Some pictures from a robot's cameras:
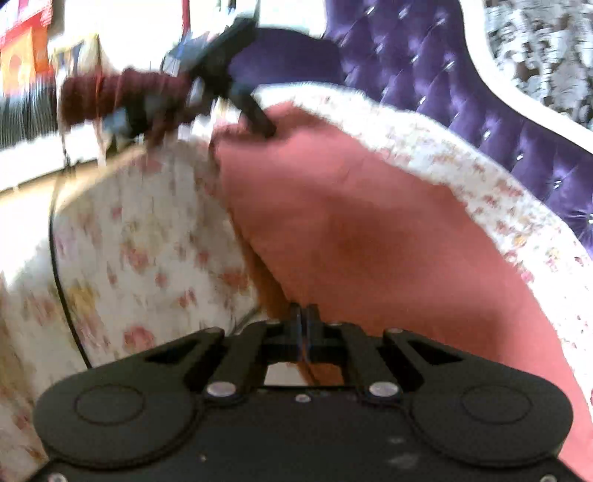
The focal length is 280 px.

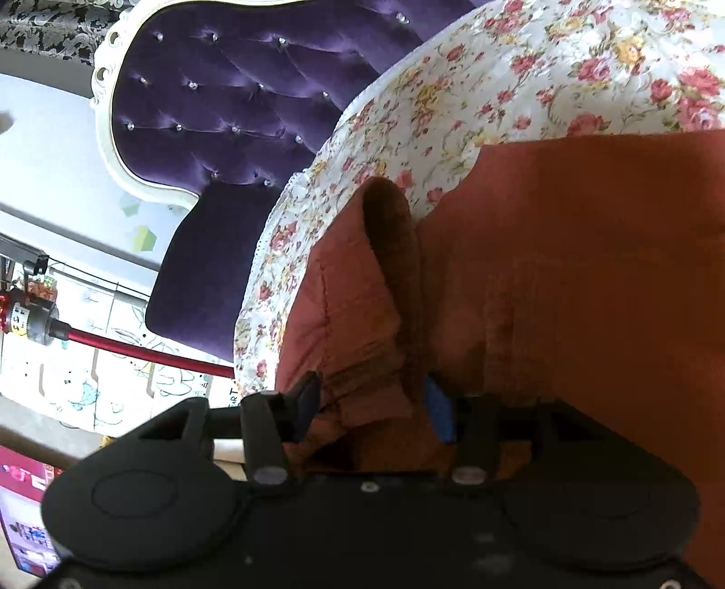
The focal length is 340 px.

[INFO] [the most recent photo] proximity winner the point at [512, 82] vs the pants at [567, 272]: the pants at [567, 272]
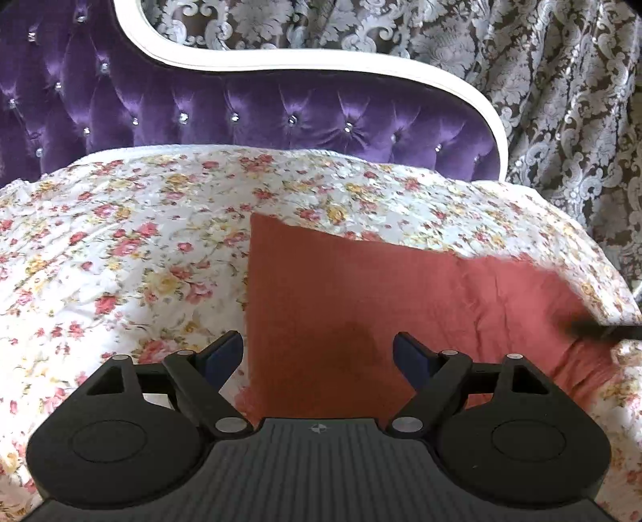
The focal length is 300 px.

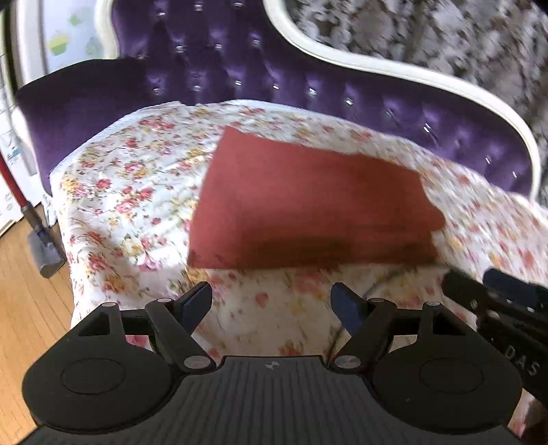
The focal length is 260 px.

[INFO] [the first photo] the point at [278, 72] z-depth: 24.2 inches
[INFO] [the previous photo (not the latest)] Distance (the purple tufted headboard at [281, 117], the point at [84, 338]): 17.2 inches
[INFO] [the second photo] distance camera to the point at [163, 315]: 22.6 inches
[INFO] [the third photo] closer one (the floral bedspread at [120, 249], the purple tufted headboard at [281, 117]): the floral bedspread
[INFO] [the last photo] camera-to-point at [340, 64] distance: 20.0 inches
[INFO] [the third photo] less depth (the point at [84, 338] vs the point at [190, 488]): the point at [190, 488]
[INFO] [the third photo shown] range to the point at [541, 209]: 21.2 inches
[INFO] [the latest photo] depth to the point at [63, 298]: 21.9 inches
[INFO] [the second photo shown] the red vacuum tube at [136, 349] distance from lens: 29.3 inches
